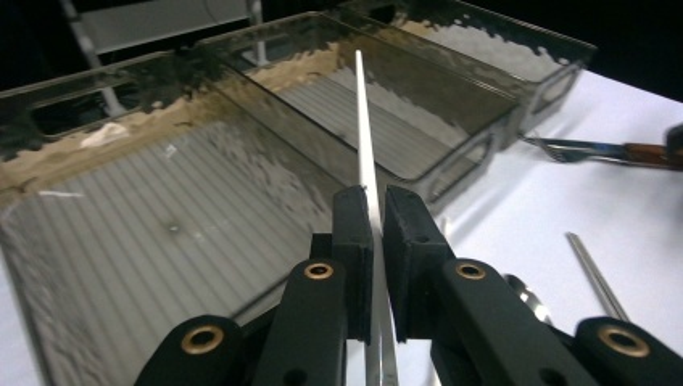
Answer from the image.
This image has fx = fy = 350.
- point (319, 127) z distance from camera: 24 centimeters
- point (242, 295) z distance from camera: 23 centimeters
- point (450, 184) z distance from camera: 28 centimeters
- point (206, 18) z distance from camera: 153 centimeters
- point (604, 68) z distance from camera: 58 centimeters
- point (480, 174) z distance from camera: 32 centimeters
